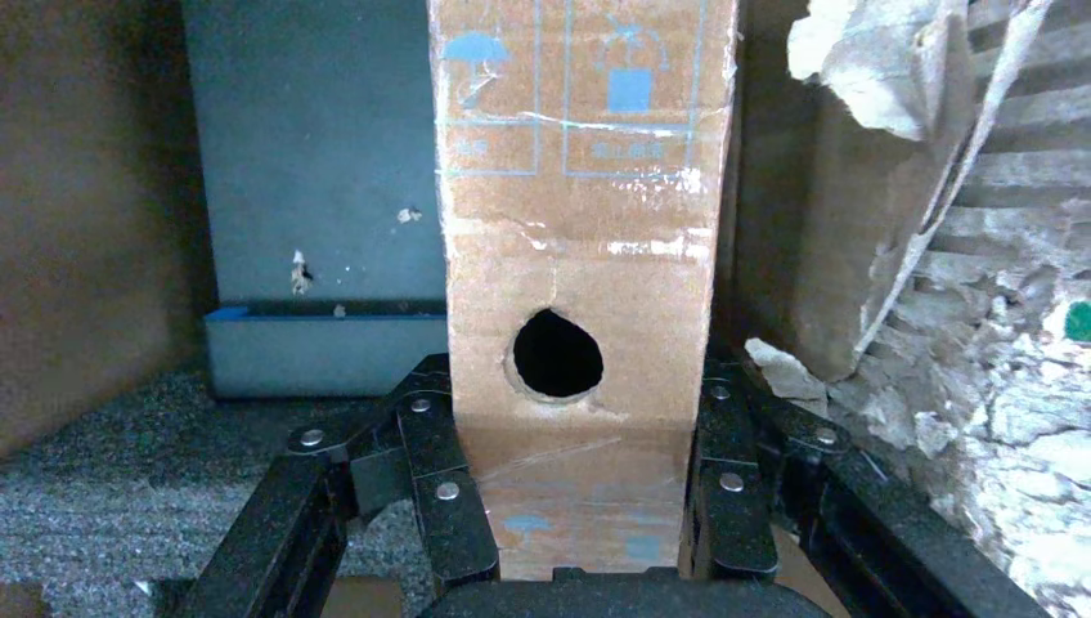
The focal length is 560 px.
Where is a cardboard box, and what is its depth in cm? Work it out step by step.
Location: (584, 232)
Endpoints: (447, 289), (712, 289)
Apparent span = 712 - 447 = 265 px
Actual span ≈ 4.9 cm
Distance from the camera = focal length * actual span / apparent span = 560 * 4.9 / 265 = 10.4 cm
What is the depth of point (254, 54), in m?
0.287
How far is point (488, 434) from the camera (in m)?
0.115
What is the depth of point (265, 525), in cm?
8.6
